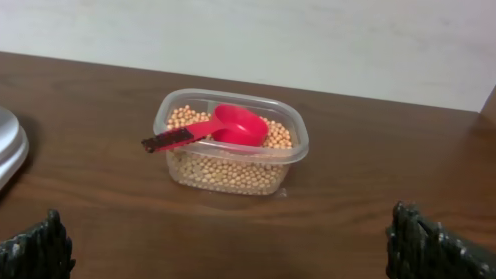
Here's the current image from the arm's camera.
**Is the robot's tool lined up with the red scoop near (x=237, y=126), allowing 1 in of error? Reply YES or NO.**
NO

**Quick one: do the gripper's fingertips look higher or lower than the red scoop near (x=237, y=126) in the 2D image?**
lower

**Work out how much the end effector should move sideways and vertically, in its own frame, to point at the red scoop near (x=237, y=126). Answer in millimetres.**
15 mm right / 73 mm down

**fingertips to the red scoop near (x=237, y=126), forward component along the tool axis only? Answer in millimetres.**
~249 mm

